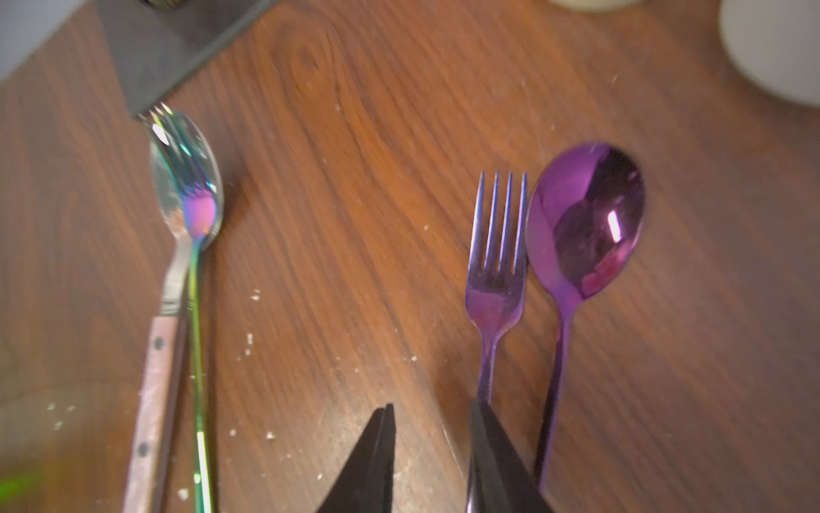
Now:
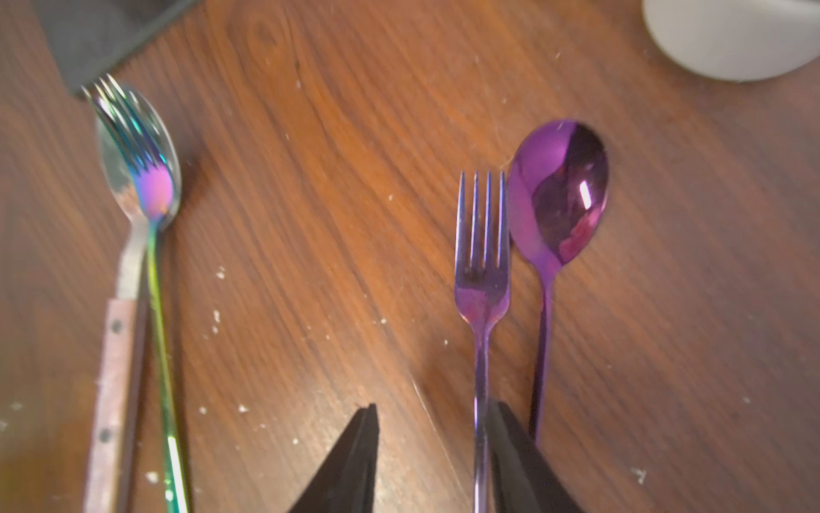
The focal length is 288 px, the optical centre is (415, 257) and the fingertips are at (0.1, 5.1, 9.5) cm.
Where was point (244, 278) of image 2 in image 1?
[277, 302]
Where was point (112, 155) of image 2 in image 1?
[163, 176]
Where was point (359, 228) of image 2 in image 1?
[392, 258]
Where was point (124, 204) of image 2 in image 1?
[172, 224]
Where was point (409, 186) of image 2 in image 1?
[446, 216]
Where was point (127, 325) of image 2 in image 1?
[168, 343]
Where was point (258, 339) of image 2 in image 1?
[287, 366]
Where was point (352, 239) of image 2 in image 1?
[385, 270]
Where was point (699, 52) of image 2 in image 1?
[785, 71]
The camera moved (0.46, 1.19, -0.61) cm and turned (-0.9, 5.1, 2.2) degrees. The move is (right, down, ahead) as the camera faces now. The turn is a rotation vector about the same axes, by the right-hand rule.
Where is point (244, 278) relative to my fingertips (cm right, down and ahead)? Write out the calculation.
In image 1: (277, 302)
Lens distortion: small
Corrected for the turn = (277, 302) rotated by (0.9, -5.1, -2.2) degrees = (246, 305)
Parallax in y = 305 - 278 = 27 px
Pixels from centre = 305 - 257 = 48 px
Depth = (focal length * move down - pixels from centre * move ahead) / parallax = (288 * 1.19 - 48 * (-0.61)) / 27 = (342.72 - (-29.28)) / 27 = 372 / 27 = 13.8 cm
Right of the camera = (x - centre x) * depth / focal length = (244 - 415) * 13.8 / 288 = -8.2 cm
Down from the camera = (y - centre y) * depth / focal length = (278 - 257) * 13.8 / 288 = 1.0 cm
From the fingertips = (right, down, depth) - fingertips = (-8.2, 1.0, 13.8) - (0.1, 5.1, 9.5) = (-8.3, -4.1, 4.3) cm
If I closed now, would that point be between the fingertips? no
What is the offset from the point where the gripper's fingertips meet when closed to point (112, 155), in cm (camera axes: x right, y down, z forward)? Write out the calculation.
In image 1: (163, 176)
Lens distortion: small
Corrected for the turn = (163, 176) rotated by (0.9, -5.1, -2.2) degrees = (109, 175)
Parallax in y = 175 - 155 = 20 px
Pixels from centre = 175 - 257 = -82 px
Depth = (focal length * move down - pixels from centre * move ahead) / parallax = (288 * 1.19 - (-82) * (-0.61)) / 20 = (342.72 - 50.02) / 20 = 292.7 / 20 = 14.6 cm
Right of the camera ≈ -15.5 cm
Down from the camera ≈ -4.9 cm
From the fingertips = (right, down, depth) - fingertips = (-15.5, -4.9, 14.6) - (0.1, 5.1, 9.5) = (-15.6, -10.0, 5.1) cm
If I closed now, would that point be between the fingertips? no
